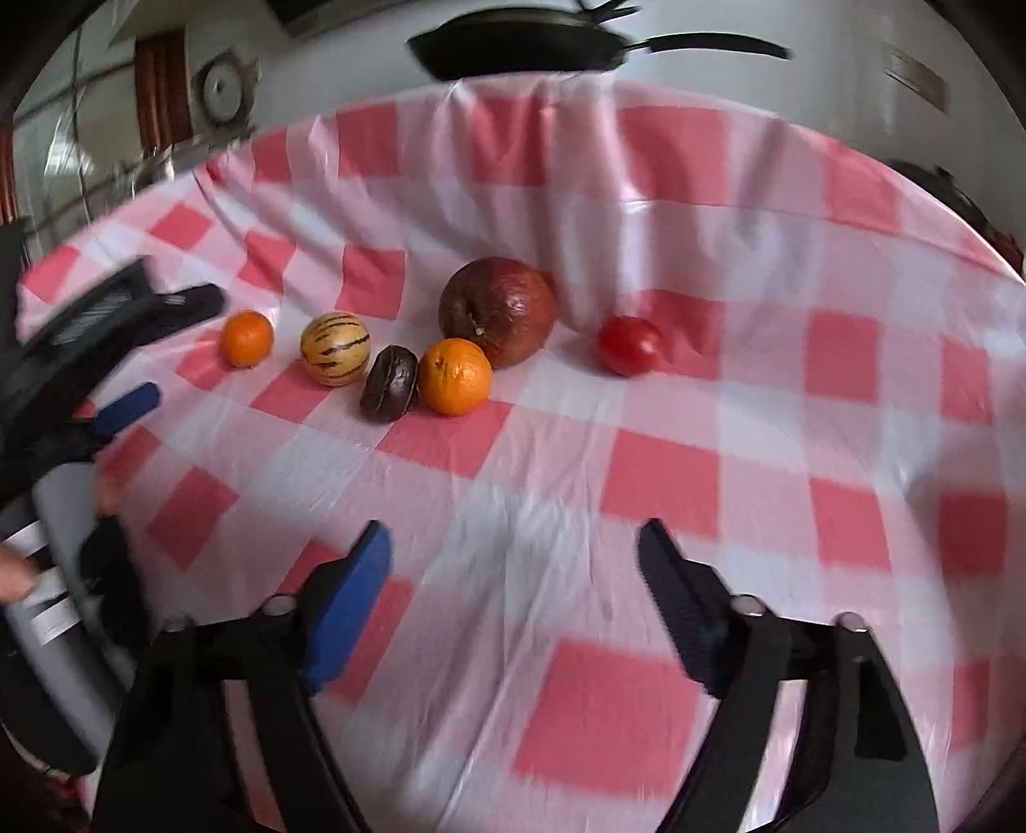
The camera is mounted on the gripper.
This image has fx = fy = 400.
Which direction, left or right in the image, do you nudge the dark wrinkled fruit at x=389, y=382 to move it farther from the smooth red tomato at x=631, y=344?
Left

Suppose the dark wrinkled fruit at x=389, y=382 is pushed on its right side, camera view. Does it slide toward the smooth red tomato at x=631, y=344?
No

